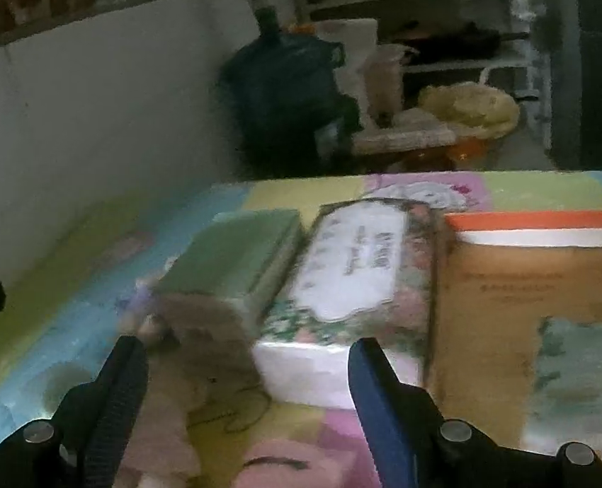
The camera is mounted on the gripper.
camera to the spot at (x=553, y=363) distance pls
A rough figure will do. 0.18 metres.
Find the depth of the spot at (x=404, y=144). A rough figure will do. 0.97 metres.
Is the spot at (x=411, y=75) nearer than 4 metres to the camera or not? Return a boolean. True
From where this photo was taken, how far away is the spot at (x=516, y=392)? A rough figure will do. 0.21 metres.
